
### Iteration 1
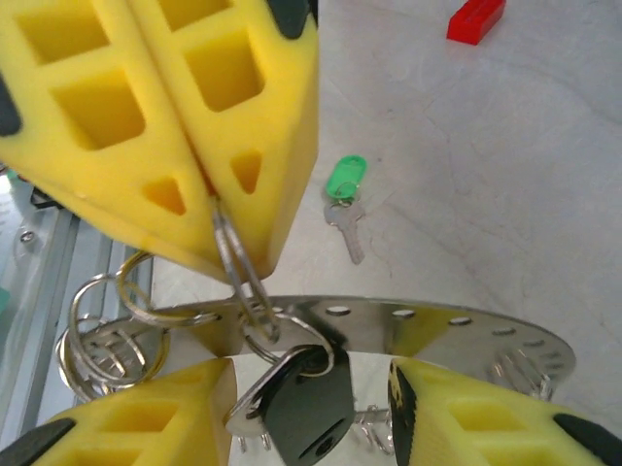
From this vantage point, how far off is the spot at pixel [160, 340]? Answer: It's roughly 8.5 cm from the lens.
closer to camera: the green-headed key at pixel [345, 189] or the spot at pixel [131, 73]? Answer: Closer: the spot at pixel [131, 73]

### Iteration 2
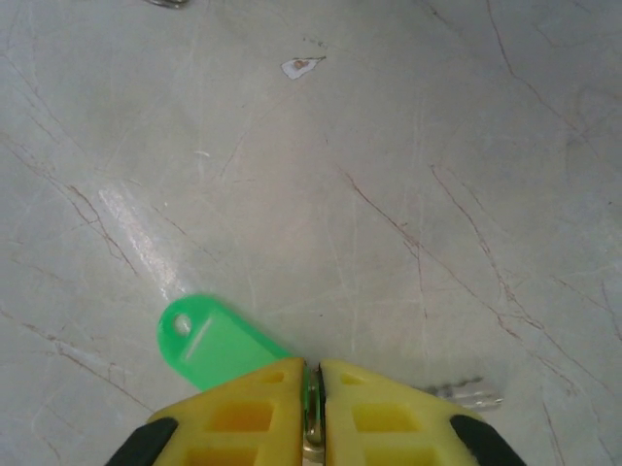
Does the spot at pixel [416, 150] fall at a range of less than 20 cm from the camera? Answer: yes
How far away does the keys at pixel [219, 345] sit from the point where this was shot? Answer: Approximately 10.1 cm.
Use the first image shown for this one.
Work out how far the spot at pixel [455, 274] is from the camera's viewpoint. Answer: About 23.2 cm from the camera.
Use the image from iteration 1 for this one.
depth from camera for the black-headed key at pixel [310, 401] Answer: About 9.6 cm from the camera.
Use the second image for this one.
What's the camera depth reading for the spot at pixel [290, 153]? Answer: That's 10.2 cm.
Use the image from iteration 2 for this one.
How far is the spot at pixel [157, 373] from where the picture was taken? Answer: Looks like 10.4 cm.
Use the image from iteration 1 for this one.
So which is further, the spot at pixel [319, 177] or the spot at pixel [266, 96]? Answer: the spot at pixel [319, 177]
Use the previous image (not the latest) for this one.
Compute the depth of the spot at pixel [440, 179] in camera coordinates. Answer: Maybe 27.6 cm.
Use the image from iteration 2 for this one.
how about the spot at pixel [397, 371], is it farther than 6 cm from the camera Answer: yes
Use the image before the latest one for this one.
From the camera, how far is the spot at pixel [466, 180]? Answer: The depth is 27.3 cm.
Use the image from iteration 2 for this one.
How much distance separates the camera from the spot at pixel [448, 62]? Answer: It's about 9.9 cm away.
